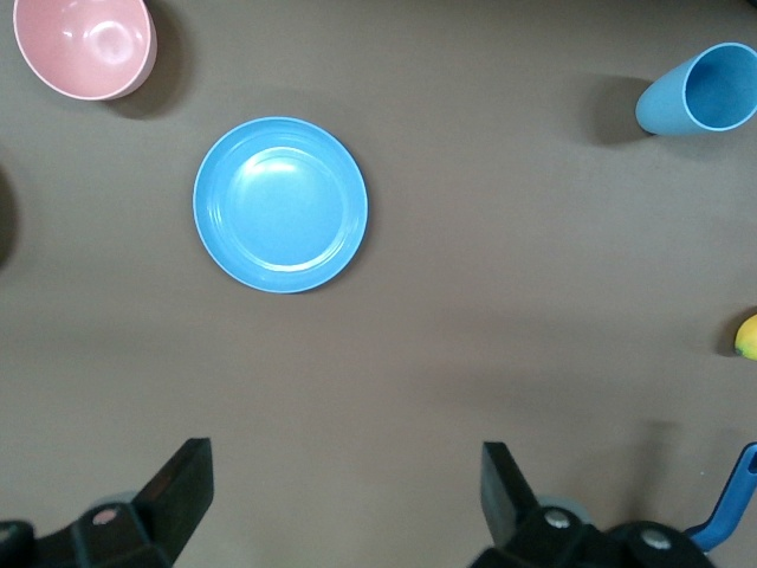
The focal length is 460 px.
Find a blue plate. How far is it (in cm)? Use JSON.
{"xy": [279, 189], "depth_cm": 53.7}
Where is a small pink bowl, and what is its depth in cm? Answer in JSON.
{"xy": [90, 47], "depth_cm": 50.0}
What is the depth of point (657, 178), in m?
0.539
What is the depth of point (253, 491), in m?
0.613
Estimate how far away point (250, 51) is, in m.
0.513
